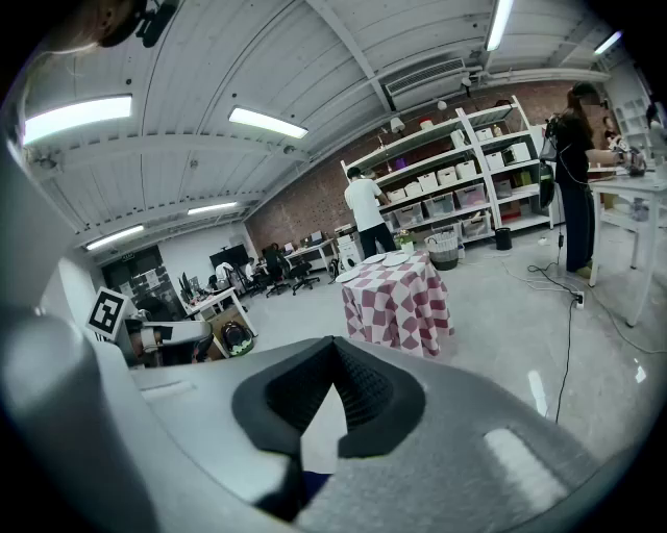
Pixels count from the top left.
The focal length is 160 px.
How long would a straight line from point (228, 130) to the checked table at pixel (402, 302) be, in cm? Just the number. 286.8
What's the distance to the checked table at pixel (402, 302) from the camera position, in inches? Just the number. 25.2
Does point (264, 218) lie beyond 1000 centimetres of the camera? No
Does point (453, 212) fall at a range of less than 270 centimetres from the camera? Yes
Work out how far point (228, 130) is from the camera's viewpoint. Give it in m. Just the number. 1.598
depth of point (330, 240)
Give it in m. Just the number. 3.530
